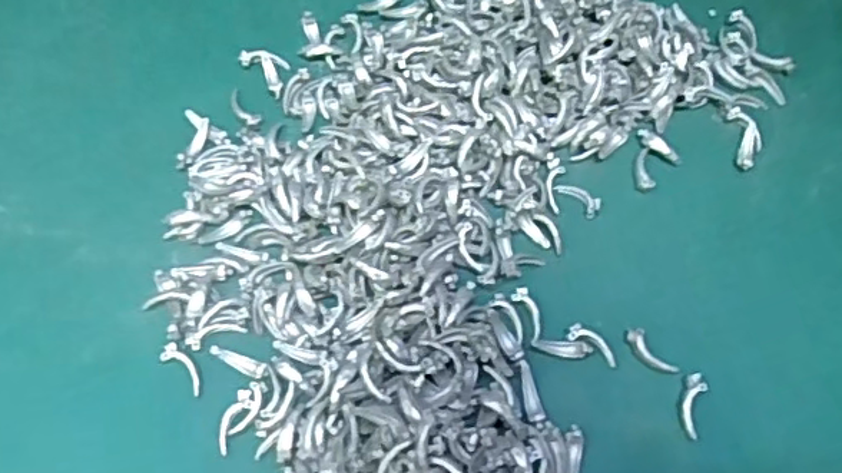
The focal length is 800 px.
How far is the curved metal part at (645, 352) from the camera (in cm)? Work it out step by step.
Edges: (629, 329), (671, 373)
True size ≈ 2.2 cm
Apparent size = √((671 − 629)² + (373 − 329)²) = 61 px
Distance from the camera = focal length × true size ÷ apparent size = 800 × 2.2 ÷ 61 = 28.9 cm
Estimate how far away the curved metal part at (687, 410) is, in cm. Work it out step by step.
Edges: (701, 373), (688, 437)
True size ≈ 2.3 cm
Apparent size = √((701 − 688)² + (437 − 373)²) = 65 px
Distance from the camera = focal length × true size ÷ apparent size = 800 × 2.3 ÷ 65 = 28.3 cm
